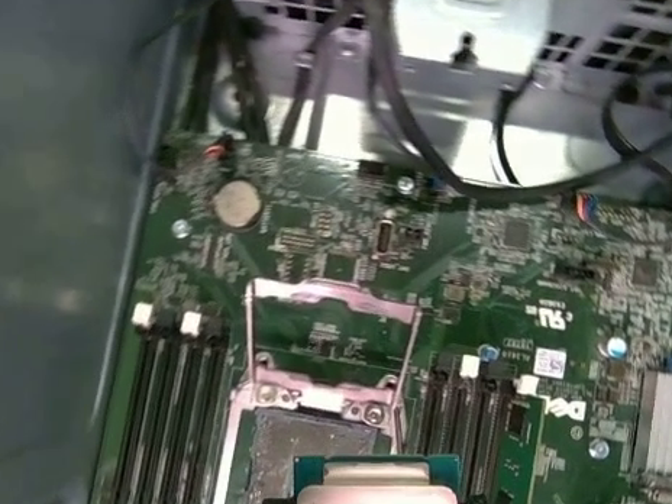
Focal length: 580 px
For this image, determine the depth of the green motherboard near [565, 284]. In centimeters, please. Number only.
24.9
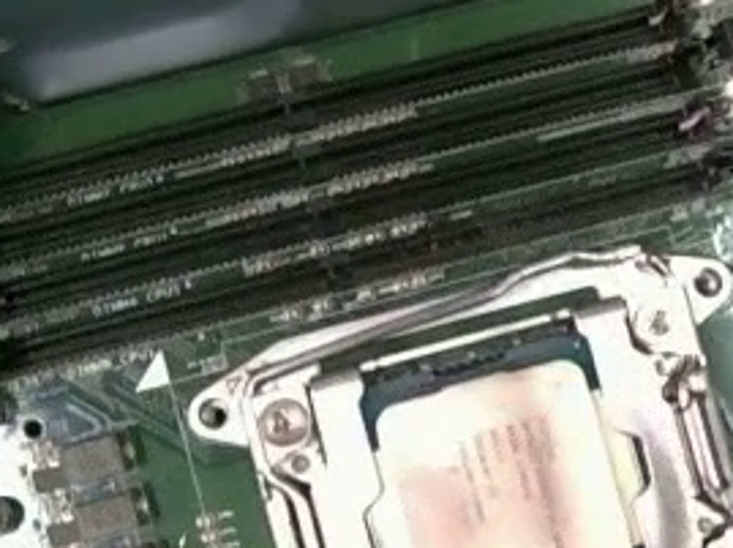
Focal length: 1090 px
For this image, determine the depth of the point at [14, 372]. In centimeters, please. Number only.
19.8
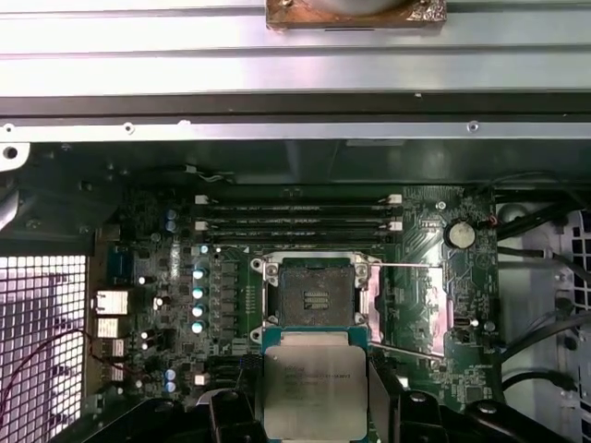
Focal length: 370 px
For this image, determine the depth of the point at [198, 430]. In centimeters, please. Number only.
10.0
